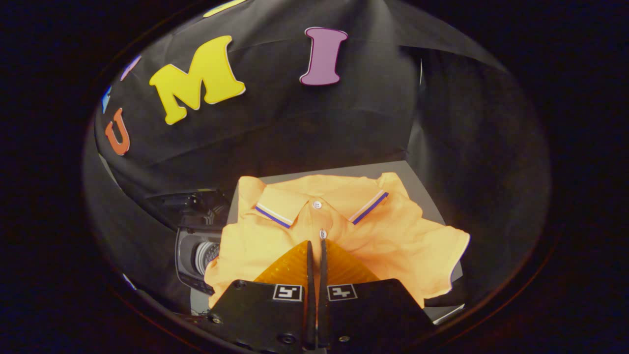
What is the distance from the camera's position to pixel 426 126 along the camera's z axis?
0.430 meters

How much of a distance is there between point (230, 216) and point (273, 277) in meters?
0.230

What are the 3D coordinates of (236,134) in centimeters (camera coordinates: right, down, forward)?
(-32.2, -20.2, 53.5)

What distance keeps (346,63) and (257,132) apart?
0.441 meters

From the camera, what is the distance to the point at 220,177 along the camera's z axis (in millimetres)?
691

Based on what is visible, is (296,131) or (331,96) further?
(296,131)

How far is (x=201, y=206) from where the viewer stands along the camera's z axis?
33.1 cm

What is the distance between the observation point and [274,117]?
0.526 meters

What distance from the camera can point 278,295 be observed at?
56 millimetres

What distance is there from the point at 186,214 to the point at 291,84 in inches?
23.16

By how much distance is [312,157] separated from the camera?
0.717m

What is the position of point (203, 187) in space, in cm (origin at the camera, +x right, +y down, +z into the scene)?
(-64.7, 4.8, 71.3)

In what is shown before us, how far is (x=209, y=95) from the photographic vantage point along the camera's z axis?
361 mm

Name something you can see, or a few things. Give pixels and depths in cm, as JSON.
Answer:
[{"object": "grey desk", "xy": [412, 186], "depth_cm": 26.3}]

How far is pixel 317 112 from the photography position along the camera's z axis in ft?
1.783

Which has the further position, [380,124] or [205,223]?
[380,124]

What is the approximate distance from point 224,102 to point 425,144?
73.8 centimetres

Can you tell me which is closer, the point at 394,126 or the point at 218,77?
the point at 218,77
